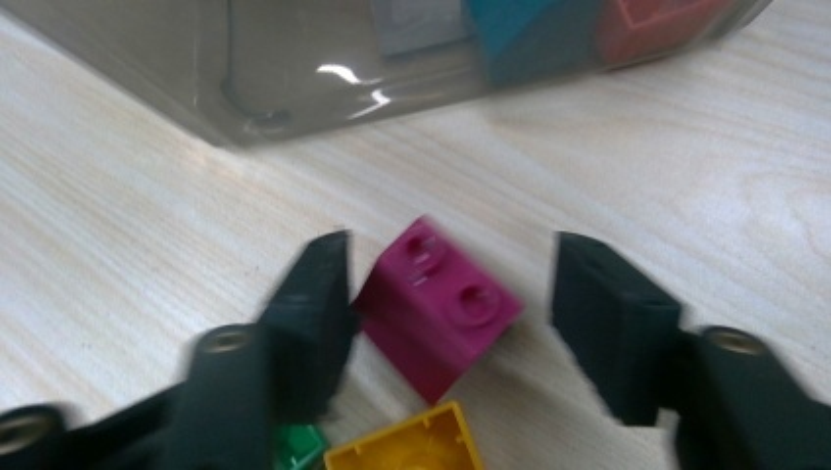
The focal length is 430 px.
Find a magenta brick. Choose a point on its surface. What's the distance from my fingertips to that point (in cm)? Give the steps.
Where the fingertips would meet: pixel (448, 259), depth: about 11.2 cm
Magenta brick: pixel (438, 310), depth: about 9.0 cm
Ahead = object depth - fingertip depth = 9.0 - 11.2 = -2.2 cm
Right of the fingertips: about -0.4 cm
Down from the fingertips: about 1.0 cm
Total distance = sqrt(ahead^2 + right^2 + down^2) = sqrt((-2.2)^2 + (-0.4)^2 + 1.0^2) = 2.4 cm
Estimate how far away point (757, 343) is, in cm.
6.3
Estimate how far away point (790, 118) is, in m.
0.127
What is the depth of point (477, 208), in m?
0.131
